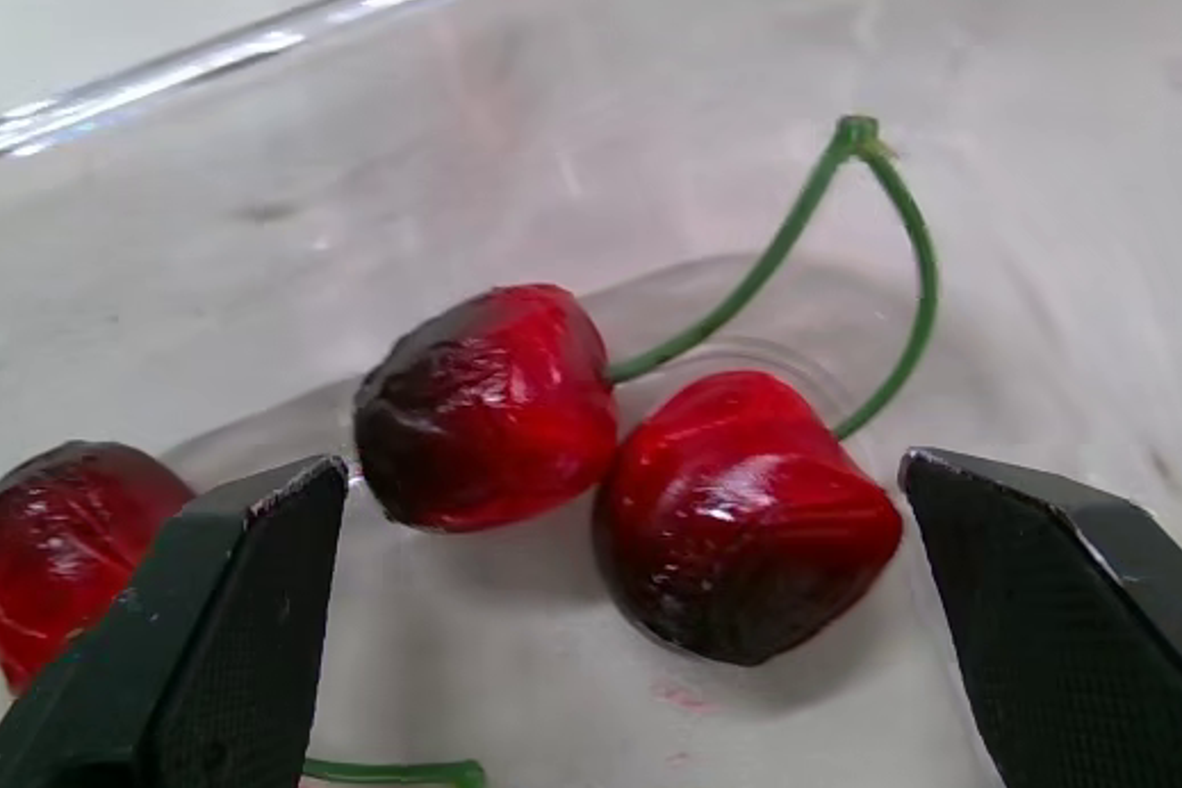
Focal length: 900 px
1. Please report the distance between the lens and the red cherry at <741, 531>.
9.2 cm.
2. Please report the distance between the lens and the green stem at <463, 777>.
10.2 cm.
3. The red cherry at <741, 531>: how wide?
3.0 cm.
